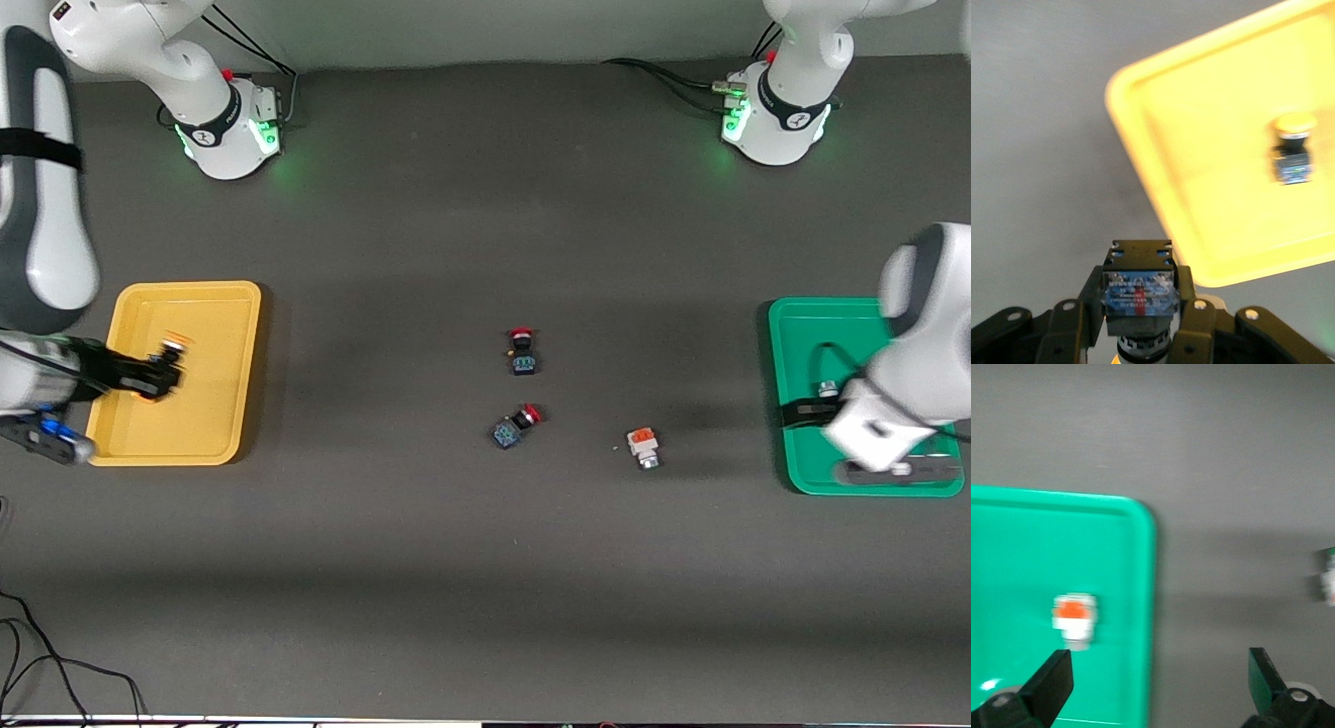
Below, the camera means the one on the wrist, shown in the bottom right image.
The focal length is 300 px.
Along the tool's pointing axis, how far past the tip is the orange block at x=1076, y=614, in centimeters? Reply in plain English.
Moving straight along its axis, the tool tip reaches the level of the orange block at x=1076, y=614 after 17.1 cm.
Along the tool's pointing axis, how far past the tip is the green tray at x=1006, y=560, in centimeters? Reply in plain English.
Moving straight along its axis, the tool tip reaches the level of the green tray at x=1006, y=560 after 19.6 cm.
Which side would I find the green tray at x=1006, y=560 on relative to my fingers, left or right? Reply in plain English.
Horizontally, the green tray at x=1006, y=560 is offset from the gripper to the left.
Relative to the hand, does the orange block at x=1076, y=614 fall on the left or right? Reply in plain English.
Relative to the end effector, the orange block at x=1076, y=614 falls on the left.
